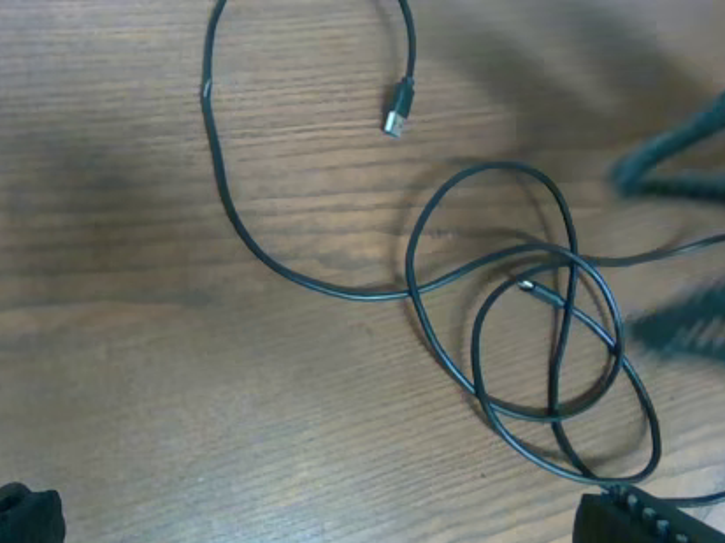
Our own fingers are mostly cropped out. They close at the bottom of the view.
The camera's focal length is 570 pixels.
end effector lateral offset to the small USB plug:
right by 4.9 cm
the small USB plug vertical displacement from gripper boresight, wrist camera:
up by 4.1 cm
